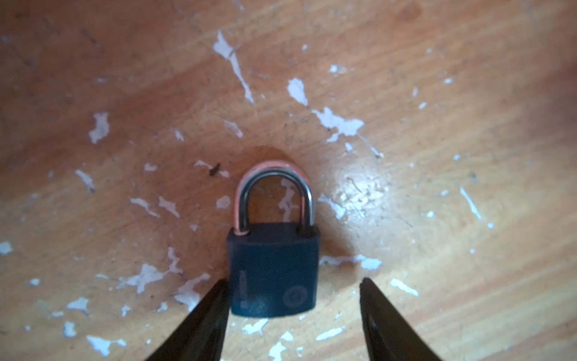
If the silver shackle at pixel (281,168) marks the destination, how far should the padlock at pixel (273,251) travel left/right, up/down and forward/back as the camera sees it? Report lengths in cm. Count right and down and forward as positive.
[+0.3, -3.0, +0.0]

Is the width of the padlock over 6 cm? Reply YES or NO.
NO.

